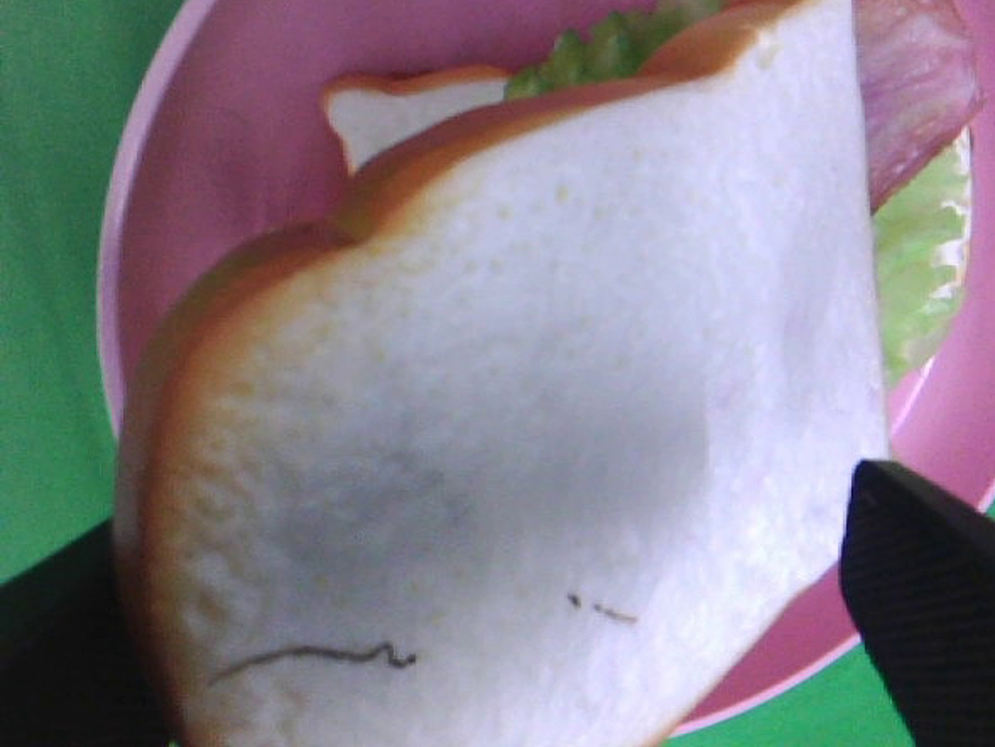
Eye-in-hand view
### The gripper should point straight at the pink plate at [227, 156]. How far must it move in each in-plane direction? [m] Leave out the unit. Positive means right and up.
(-0.056, +0.044)

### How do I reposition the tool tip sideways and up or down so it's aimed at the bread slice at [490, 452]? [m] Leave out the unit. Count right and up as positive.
(-0.005, +0.024)

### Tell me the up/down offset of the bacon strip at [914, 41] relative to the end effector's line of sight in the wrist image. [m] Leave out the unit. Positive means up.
+0.062

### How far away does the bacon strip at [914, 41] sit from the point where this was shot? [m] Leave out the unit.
0.162

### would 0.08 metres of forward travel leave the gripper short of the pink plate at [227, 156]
no

